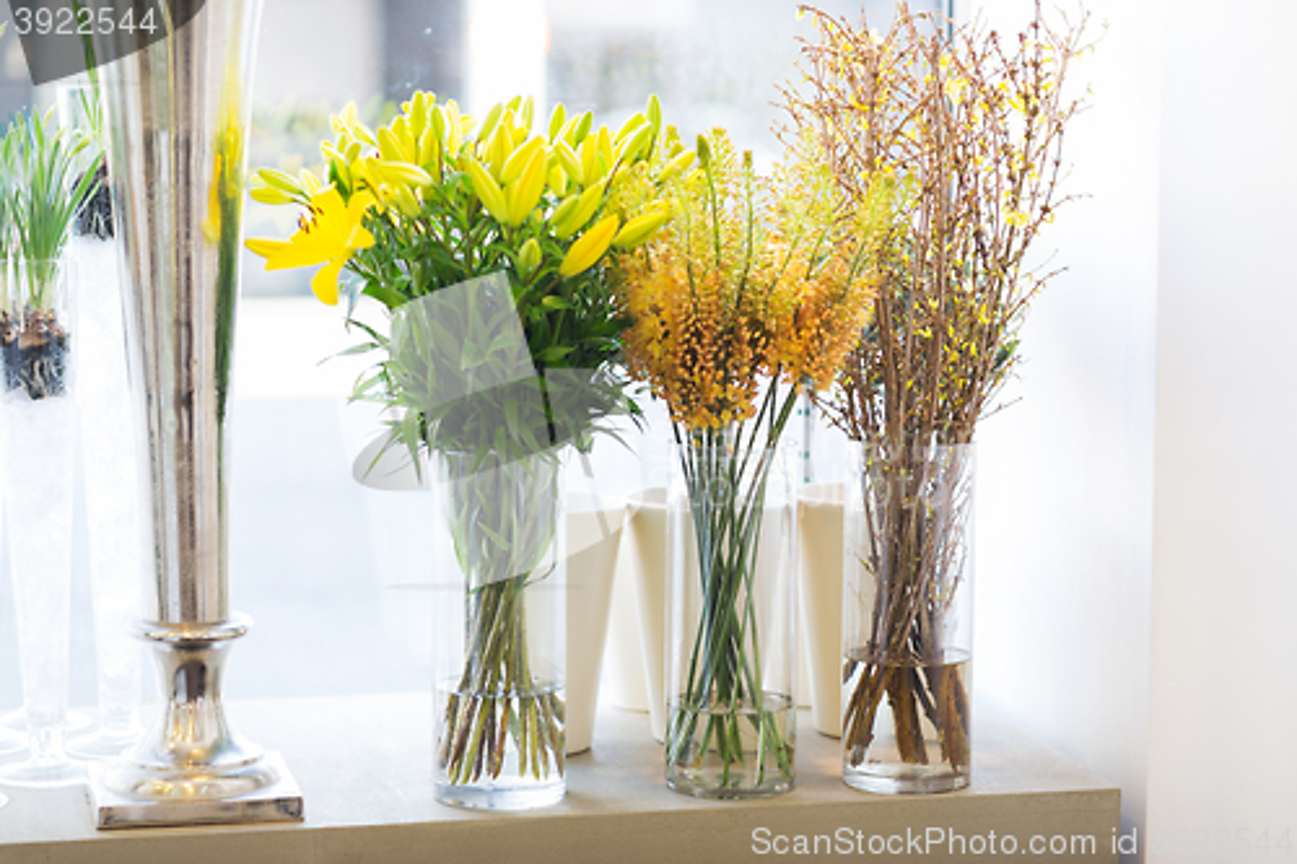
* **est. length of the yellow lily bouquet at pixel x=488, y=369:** 2.5 ft
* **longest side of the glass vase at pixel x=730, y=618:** 1.4 ft
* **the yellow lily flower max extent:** 0.5 ft
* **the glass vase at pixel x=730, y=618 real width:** 0.5 ft
